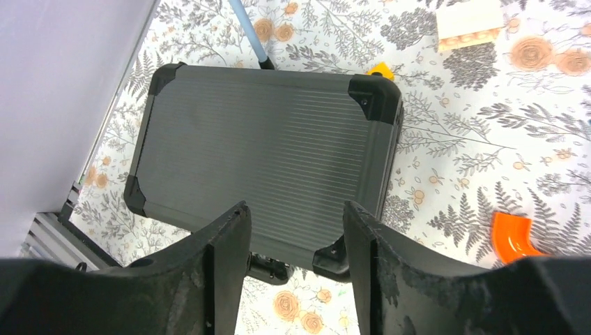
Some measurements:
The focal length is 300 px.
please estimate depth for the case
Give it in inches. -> 13.0
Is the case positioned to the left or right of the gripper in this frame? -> left
